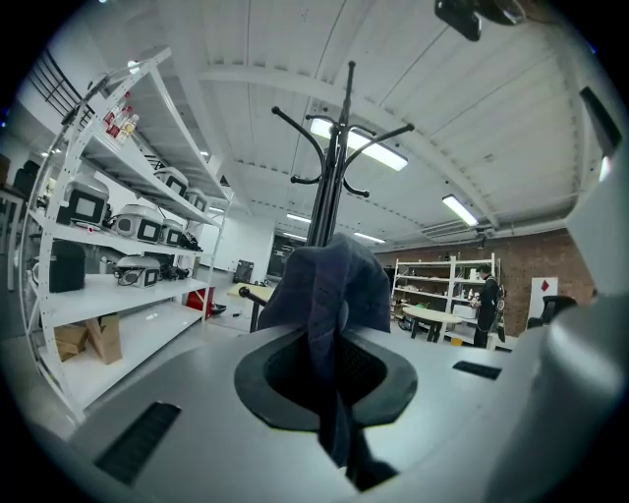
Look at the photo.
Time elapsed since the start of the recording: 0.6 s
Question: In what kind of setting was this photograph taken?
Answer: The photograph was taken indoors, in a large workshop-like room with metal shelving.

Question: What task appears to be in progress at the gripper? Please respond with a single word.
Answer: Grasping

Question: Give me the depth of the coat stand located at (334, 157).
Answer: It's about 32 centimetres away.

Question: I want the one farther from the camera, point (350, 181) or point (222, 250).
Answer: Looks like point (222, 250).

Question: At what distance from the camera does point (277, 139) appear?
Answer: The camera is 185 centimetres from point (277, 139).

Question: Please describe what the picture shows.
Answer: A wide-angle view shows dark fabric in front of a black coat stand, with white shelves holding equipment on the left and a person standing near more shelving on the right.

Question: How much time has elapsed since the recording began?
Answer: The elapsed time is 0.6 s.

